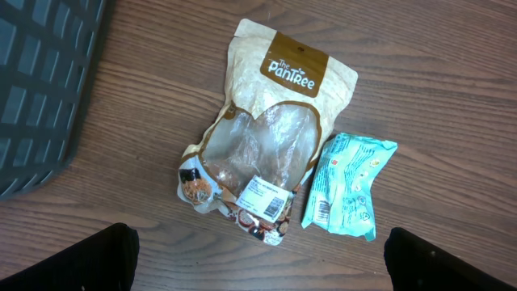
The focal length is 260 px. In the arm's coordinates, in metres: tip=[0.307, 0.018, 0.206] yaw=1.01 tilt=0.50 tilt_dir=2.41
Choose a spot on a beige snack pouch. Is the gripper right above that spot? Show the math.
Beige snack pouch: pixel (245, 170)
Going straight down, the gripper lands at: (242, 184)
Offset right in the image ≈ 0.003 m
Offset up in the image ≈ 0.015 m
Image right, in the arm's axes = (cos(yaw), sin(yaw)) = (cos(1.01), sin(1.01)) = (0.532, 0.847)
Image up, in the arm's axes = (-sin(yaw), cos(yaw)) = (-0.847, 0.532)
Move = offset right × image right + offset up × image up = 0.003 × (0.532, 0.847) + 0.015 × (-0.847, 0.532) = (-0.011, 0.011) m
New position = tip + move = (0.307, 0.018) + (-0.011, 0.011) = (0.296, 0.029) m
Distance to move = √((-0.011)² + 0.011²) = 0.016 m
Lined up (within 0.02 m)? 0.016 < 0.02, so yes
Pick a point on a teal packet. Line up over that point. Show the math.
Teal packet: pixel (356, 156)
Going straight down, the gripper lands at: (242, 184)
Offset right in the image ≈ 0.125 m
Offset up in the image ≈ 0.031 m
Image right, in the arm's axes = (cos(yaw), sin(yaw)) = (cos(1.01), sin(1.01)) = (0.532, 0.847)
Image up, in the arm's axes = (-sin(yaw), cos(yaw)) = (-0.847, 0.532)
Move = offset right × image right + offset up × image up = 0.125 × (0.532, 0.847) + 0.031 × (-0.847, 0.532) = (0.040, 0.122) m
New position = tip + move = (0.307, 0.018) + (0.040, 0.122) = (0.347, 0.140) m
Distance to move = √(0.040² + 0.122²) = 0.128 m
Lined up to begin with (within 0.02 m)? 0.128 ≥ 0.02, so no
